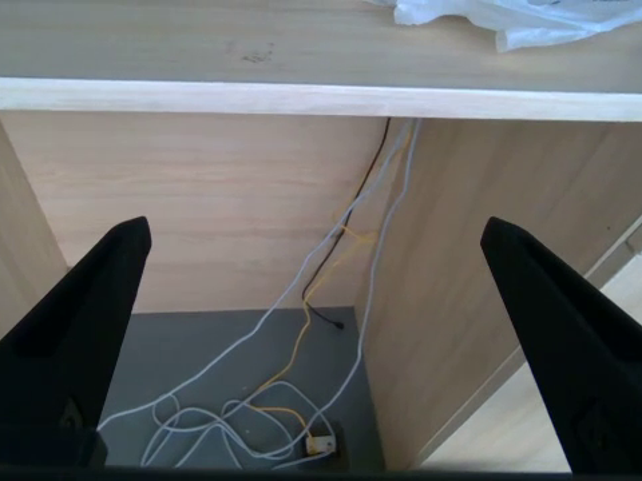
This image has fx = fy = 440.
Operator: Please determine how far apart the point at column 147, row 183 and the point at column 351, row 92 are. In cm, please.
Robot: ~74.1 cm.
Operator: Estimate the camera's range to the point at column 502, row 421. In cm, please.
Robot: ~69.6 cm.
Operator: Is the camera more than 45 cm away from the point at column 460, row 161?
Robot: Yes.
Operator: is the point at column 265, row 293 behind the point at column 126, row 440 depth-wise
Robot: Yes.
Operator: How far is the point at column 171, row 250 from where the picture was taken, in cm?
Robot: ~101.5 cm.
